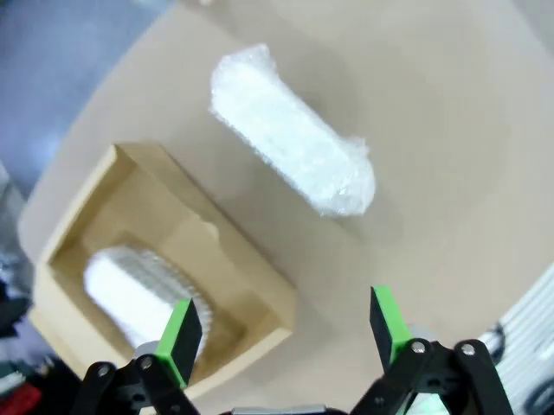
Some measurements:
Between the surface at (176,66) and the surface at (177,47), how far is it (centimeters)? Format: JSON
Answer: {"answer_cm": 2.3}
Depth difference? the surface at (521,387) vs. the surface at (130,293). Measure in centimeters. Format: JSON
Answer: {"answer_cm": 23.5}
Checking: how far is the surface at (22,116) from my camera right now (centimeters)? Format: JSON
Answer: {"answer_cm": 131.3}
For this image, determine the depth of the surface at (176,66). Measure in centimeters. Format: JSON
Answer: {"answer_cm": 32.1}
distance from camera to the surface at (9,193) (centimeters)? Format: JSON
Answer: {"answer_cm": 139.0}
